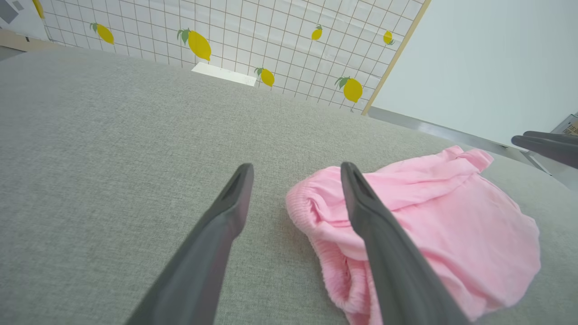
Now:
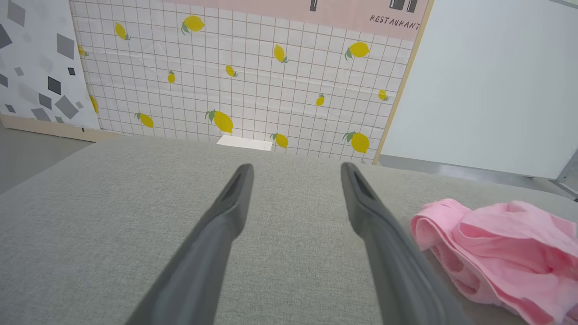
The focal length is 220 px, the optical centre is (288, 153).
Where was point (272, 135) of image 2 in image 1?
[256, 70]
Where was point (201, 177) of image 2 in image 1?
[161, 110]
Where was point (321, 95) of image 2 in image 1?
[319, 26]
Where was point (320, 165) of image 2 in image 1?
[313, 111]
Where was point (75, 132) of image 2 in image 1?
[17, 41]
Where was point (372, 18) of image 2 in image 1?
out of view
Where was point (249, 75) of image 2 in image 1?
out of view
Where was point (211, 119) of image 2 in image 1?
[185, 40]
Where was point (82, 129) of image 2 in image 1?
[26, 38]
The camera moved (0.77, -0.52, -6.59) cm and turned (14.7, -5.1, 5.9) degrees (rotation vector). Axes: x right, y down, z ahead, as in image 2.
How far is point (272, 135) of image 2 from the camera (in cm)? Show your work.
Same point in image 1: (256, 70)
Lens distortion: small
Corrected for the turn = (256, 70) rotated by (-14.7, 5.1, -5.9) degrees = (272, 133)
Shift in y = 133 - 135 = -2 px, too small to triangulate
Estimated depth: about 95.1 cm
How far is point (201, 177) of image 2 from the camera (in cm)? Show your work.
Same point in image 1: (161, 110)
Lens distortion: small
Corrected for the turn = (161, 110) rotated by (-14.7, 5.1, -5.9) degrees = (186, 179)
Shift in x = 186 - 201 = -15 px
Pixels from centre = 186 - 288 = -102 px
Depth = (focal length * move right - pixels from centre * move ahead) / shift = (220 * 0.77 - (-102) * (-6.59)) / (-15) = (169.4 - 672.18) / (-15) = -502.78 / (-15) = 33.5 cm
